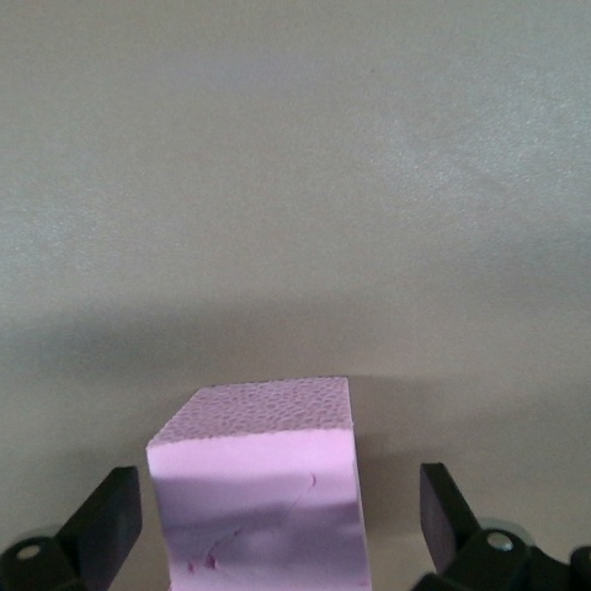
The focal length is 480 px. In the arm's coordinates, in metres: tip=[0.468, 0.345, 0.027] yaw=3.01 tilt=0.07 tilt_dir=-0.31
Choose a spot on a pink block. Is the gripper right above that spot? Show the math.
Pink block: pixel (254, 462)
Going straight down, the gripper lands at: (281, 471)
Offset right in the picture ≈ -0.004 m
Offset up in the picture ≈ 0.017 m
Picture right, in the arm's axes = (cos(yaw), sin(yaw)) = (cos(3.01), sin(3.01)) = (-0.991, 0.131)
Picture up, in the arm's axes = (-sin(yaw), cos(yaw)) = (-0.131, -0.991)
Move = offset right × picture right + offset up × picture up = -0.004 × (-0.991, 0.131) + 0.017 × (-0.131, -0.991) = (0.002, -0.017) m
Target = tip + move = (0.468, 0.345) + (0.002, -0.017) = (0.470, 0.328) m
Length of the move = √(0.002² + (-0.017)²) = 0.017 m
Lined up (within 0.02 m)? 0.017 < 0.02, so yes
